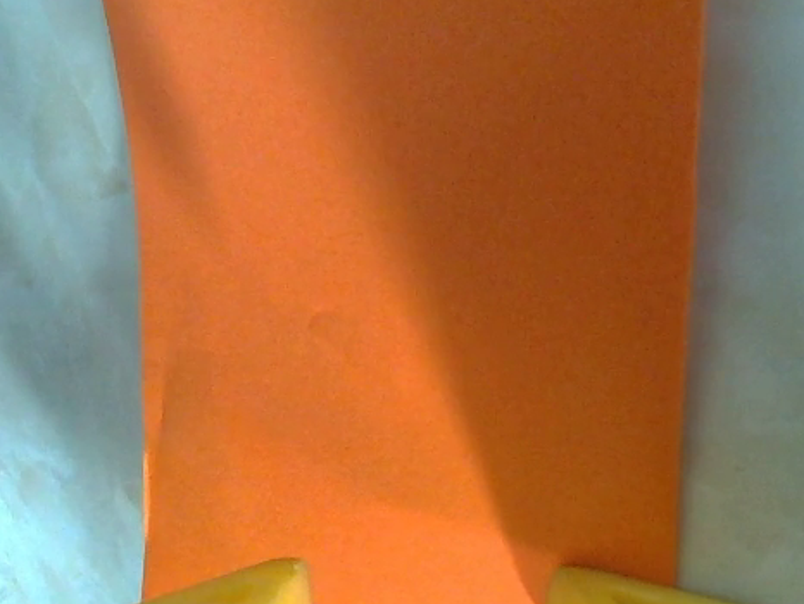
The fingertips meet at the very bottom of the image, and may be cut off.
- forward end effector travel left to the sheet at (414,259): 1.6cm
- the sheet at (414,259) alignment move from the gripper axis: Left 0.5cm, then up 4.3cm
